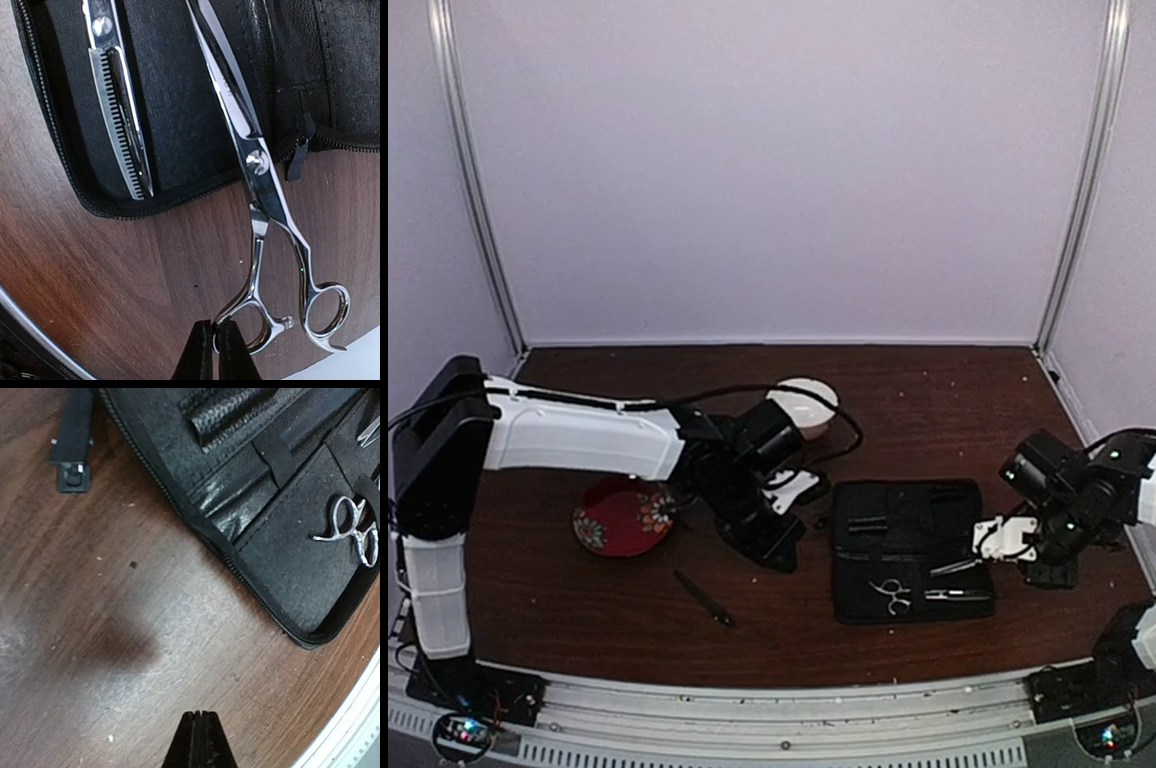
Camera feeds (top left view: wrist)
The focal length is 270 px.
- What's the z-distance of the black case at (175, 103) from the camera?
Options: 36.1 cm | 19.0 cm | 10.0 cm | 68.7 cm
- 10.0 cm
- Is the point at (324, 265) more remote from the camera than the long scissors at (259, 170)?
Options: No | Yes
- Yes
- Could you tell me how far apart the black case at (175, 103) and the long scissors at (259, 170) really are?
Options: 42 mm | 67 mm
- 42 mm
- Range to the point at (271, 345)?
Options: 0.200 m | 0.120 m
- 0.200 m
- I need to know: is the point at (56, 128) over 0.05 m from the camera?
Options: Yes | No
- Yes
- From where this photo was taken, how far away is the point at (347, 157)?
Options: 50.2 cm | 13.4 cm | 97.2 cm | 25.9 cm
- 13.4 cm
